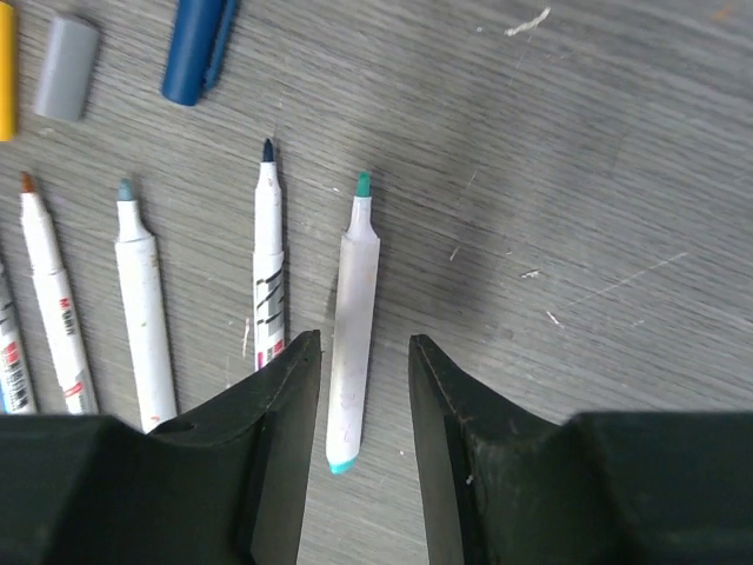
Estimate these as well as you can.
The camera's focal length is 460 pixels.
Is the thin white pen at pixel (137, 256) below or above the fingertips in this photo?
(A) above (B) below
(A)

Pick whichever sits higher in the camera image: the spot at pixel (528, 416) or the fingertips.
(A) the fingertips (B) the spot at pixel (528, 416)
(A)

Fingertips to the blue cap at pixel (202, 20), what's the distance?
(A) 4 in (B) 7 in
(A)

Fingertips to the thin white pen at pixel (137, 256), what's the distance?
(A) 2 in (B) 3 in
(B)

